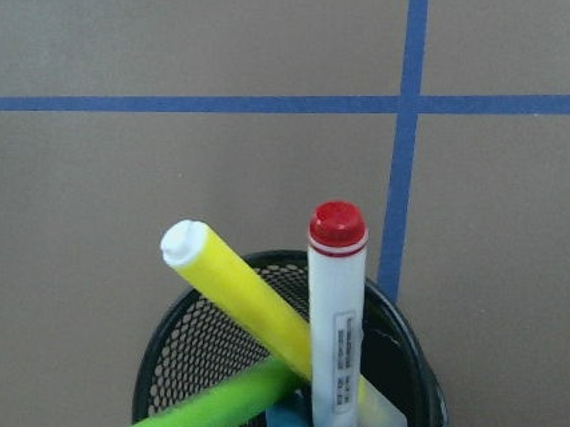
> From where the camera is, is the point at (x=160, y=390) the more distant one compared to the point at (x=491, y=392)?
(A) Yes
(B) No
B
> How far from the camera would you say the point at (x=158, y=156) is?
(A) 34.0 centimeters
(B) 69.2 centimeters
A
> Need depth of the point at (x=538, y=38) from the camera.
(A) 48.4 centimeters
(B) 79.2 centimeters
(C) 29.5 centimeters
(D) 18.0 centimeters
C
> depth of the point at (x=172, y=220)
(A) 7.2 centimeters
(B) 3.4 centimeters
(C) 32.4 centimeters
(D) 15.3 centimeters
C
